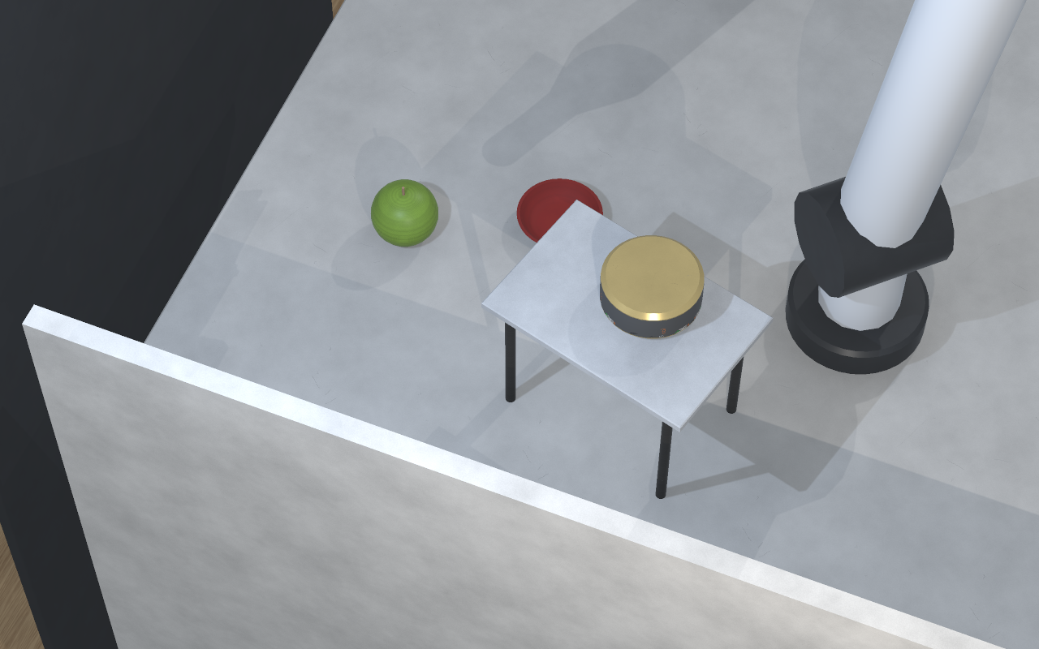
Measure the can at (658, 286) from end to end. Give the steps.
True span ≈ 8.4 cm
Opposite edges: (600, 286), (703, 286)
Apparent span = 703 − 600 = 103 px
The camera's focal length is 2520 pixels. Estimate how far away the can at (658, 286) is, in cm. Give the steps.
Distance from the camera = focal length × true span ÷ apparent span = 2520 × 8.4 ÷ 103 = 205.5 cm
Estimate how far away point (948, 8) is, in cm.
177.2
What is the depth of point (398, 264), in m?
2.288
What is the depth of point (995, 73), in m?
2.412
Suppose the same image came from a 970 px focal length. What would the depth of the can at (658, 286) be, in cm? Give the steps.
Distance from the camera = focal length × true span ÷ apparent span = 970 × 8.4 ÷ 103 = 79.1 cm
